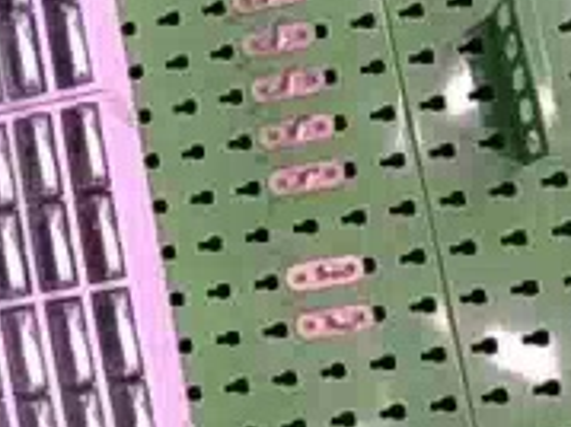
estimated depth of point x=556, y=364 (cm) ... 72.5
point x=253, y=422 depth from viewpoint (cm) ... 71.5
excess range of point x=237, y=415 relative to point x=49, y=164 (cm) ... 14.8
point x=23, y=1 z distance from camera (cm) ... 57.6
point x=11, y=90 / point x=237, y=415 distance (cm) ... 39.6
